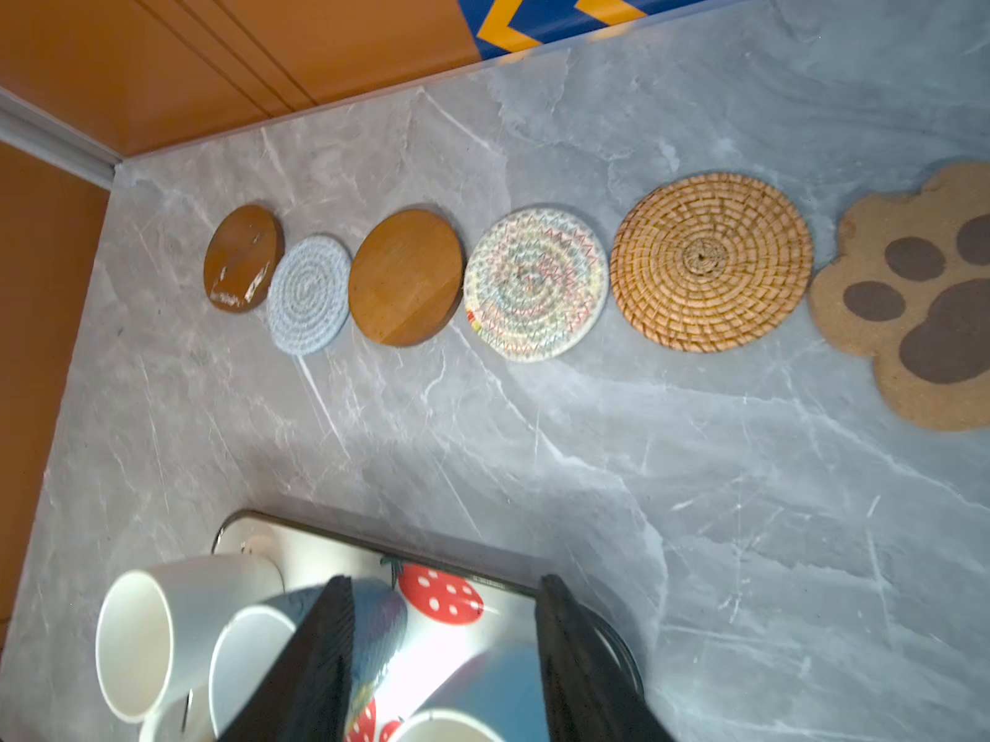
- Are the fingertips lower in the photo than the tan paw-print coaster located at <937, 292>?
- Yes.
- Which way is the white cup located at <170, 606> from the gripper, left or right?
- To reach the white cup located at <170, 606>, the hand has to go left.
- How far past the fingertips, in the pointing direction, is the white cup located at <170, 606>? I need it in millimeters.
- The forward distance from the fingertips along the tool axis to the white cup located at <170, 606> is 109 mm.
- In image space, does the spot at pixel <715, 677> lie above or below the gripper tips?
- In the photo, the spot at pixel <715, 677> is below the gripper tips.
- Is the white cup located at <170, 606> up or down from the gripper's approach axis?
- In the gripper's own frame, pointing straight at the white cup located at <170, 606> requires the gripper to move down.
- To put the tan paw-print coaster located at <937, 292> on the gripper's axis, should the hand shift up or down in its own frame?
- In gripper coordinates, the vertical direction toward the tan paw-print coaster located at <937, 292> is up.
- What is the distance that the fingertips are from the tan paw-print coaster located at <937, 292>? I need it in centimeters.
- Straight-line range from the fingertips to the tan paw-print coaster located at <937, 292>: 28.2 cm.
